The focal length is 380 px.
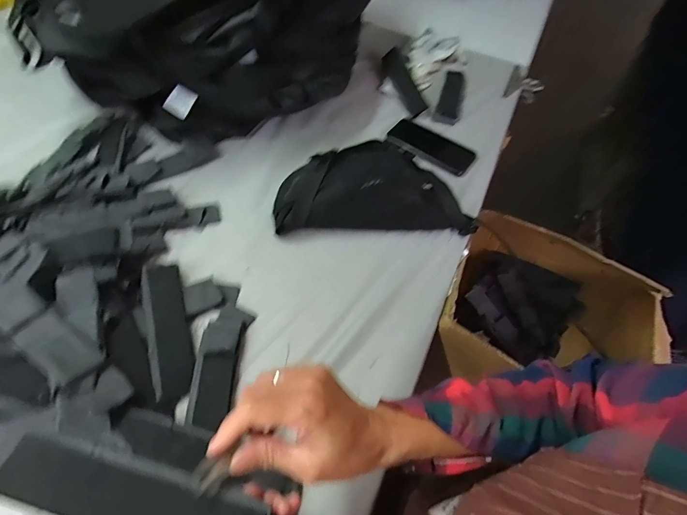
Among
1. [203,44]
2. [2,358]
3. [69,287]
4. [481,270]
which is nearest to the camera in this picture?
[2,358]

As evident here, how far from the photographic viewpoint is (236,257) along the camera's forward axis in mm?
564

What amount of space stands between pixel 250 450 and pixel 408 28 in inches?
46.82

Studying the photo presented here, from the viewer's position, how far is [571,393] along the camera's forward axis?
32.4 cm

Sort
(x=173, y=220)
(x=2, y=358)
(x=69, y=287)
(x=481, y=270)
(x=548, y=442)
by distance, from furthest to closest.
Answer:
(x=481, y=270)
(x=173, y=220)
(x=69, y=287)
(x=2, y=358)
(x=548, y=442)

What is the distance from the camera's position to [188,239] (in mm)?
575

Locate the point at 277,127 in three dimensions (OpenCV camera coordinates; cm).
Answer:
(-12.8, -25.2, 72.9)

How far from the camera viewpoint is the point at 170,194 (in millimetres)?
605

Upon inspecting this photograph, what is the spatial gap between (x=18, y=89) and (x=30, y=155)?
136 mm

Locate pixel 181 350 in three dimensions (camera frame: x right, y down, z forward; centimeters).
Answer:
(-20.3, 11.6, 47.1)

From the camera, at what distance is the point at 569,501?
225 mm

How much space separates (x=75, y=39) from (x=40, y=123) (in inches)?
12.50

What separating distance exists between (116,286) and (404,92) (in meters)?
0.63

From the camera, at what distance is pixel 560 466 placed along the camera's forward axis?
24.8 centimetres

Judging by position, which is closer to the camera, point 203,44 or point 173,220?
point 203,44

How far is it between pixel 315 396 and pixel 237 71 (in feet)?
1.68

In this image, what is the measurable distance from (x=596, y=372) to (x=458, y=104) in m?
0.58

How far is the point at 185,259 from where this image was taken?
557mm

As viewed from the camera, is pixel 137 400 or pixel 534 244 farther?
pixel 534 244

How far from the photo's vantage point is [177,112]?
0.63 m

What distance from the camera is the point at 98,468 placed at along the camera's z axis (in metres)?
0.26

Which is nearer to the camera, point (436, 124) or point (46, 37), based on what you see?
point (46, 37)

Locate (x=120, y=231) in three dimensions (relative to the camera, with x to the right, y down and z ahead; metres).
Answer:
(-0.294, -0.034, 0.497)
